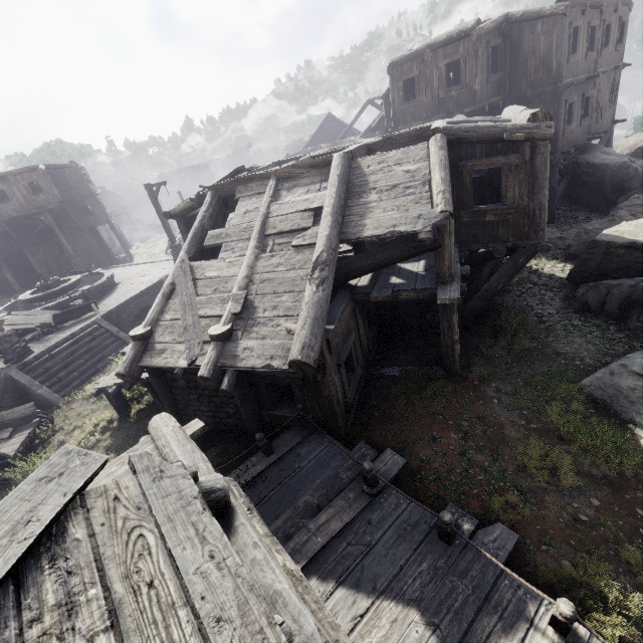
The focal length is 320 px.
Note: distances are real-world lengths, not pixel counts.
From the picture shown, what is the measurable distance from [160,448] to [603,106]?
2550 cm

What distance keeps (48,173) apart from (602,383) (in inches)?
1555

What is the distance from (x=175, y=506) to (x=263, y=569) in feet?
2.87

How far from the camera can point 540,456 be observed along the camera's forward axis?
6316 millimetres

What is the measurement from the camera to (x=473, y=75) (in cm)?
1388

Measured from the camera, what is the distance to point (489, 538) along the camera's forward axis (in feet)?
16.7

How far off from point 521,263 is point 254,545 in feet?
30.4

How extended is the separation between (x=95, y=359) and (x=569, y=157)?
26.8 m

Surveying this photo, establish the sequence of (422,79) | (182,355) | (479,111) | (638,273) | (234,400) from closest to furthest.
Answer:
(182,355) < (234,400) < (638,273) < (479,111) < (422,79)

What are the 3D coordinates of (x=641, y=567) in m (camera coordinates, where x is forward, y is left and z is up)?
(4.60, -4.58, -3.52)

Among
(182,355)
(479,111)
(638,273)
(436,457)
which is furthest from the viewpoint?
(479,111)

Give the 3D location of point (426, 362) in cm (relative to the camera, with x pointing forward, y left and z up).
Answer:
(938, -306, -119)

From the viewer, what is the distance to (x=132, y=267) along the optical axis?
22859mm

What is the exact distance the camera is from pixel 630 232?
973 cm

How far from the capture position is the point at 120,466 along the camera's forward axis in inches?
180

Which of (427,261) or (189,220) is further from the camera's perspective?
(189,220)

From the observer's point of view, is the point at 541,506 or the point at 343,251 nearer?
the point at 541,506

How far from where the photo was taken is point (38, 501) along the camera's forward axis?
89.9 inches

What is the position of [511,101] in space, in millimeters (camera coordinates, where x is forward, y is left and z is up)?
(14992, -8878, 10237)

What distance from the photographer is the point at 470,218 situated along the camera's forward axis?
8.63 meters

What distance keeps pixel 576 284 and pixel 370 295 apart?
816 centimetres

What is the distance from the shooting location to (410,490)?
20.7ft

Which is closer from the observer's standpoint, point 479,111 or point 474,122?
point 474,122
